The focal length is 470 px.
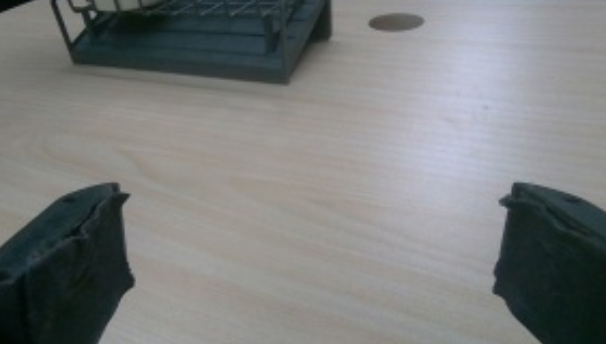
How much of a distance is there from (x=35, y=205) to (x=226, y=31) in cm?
20.4

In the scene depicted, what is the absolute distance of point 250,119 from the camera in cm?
31.0

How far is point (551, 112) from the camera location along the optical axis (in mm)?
292

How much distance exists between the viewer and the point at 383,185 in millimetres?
244

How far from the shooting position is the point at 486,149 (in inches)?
10.48

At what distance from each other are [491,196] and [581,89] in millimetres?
136

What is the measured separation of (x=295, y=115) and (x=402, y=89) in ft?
0.258

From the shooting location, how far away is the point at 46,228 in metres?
0.072

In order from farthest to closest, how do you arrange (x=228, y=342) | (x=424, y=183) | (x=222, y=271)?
(x=424, y=183) → (x=222, y=271) → (x=228, y=342)

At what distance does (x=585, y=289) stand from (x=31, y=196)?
10.51 inches

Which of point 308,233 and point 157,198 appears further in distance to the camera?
point 157,198

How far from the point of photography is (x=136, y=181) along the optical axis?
26.0 cm

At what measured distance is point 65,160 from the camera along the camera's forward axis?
28.2 cm

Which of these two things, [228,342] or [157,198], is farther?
[157,198]

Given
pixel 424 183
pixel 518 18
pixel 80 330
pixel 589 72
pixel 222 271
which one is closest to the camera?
pixel 80 330

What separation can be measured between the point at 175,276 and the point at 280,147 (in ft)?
0.355

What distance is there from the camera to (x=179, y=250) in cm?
21.4

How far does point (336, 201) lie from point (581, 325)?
161 mm

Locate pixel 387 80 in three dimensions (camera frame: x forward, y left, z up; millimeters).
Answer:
(343, -60, 66)

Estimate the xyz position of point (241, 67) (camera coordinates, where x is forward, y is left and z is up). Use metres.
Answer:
(0.352, 0.047, 0.079)

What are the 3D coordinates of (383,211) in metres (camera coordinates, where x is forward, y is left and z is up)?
(0.228, -0.038, -0.019)

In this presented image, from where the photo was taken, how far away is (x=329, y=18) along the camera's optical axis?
1.321 ft
